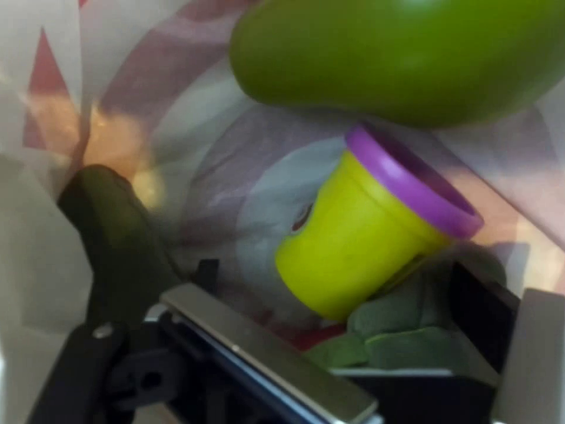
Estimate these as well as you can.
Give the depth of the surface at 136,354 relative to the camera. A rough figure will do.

Around 0.10 m.

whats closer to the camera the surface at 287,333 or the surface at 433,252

The surface at 433,252, it seems.

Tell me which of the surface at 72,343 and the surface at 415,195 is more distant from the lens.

Probably the surface at 415,195.

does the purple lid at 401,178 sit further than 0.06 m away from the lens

yes

